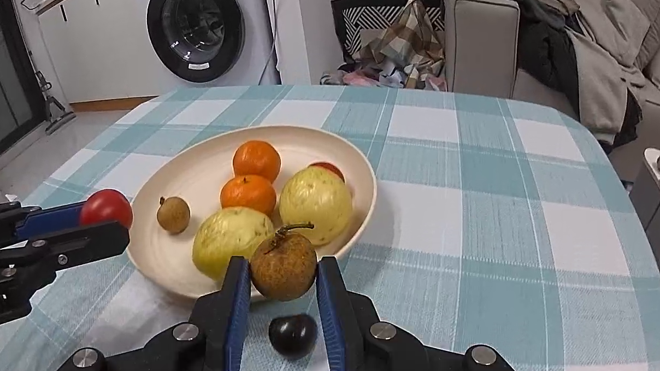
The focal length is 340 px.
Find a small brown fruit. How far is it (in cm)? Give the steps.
Location: (173, 215)
Endpoints: (173, 196), (173, 234)
Size in pixels = 234 - 196 = 38 px
Real size: about 2.9 cm
Depth = focal length * real size / size in pixels = 340 * 2.9 / 38 = 25.9 cm
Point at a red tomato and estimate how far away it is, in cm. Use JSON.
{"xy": [106, 205], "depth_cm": 16.1}
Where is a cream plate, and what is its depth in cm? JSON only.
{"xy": [194, 175], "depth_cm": 31.9}
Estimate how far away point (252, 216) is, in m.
0.201
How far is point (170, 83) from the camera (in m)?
1.562
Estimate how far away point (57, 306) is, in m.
0.217
